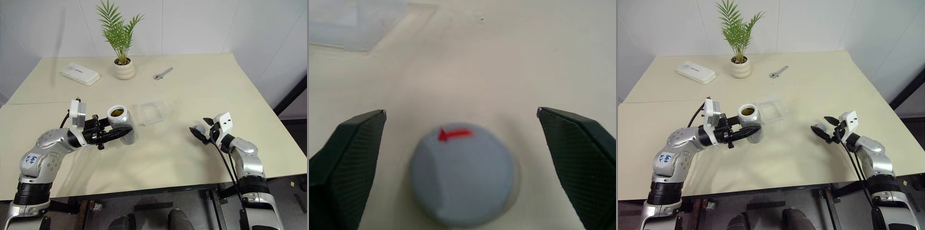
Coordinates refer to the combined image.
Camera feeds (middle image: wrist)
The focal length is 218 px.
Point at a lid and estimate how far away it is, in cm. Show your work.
Position in the image: (463, 174)
Edges: (429, 133), (496, 217)
Size in the image = √((496 - 429)² + (217 - 133)²) = 107 px
Real size ≈ 5.2 cm
Depth = focal length × real size / size in the image = 218 × 5.2 / 107 = 10.6 cm
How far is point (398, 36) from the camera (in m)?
0.237
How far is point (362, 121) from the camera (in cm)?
7.6
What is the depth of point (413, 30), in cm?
24.8
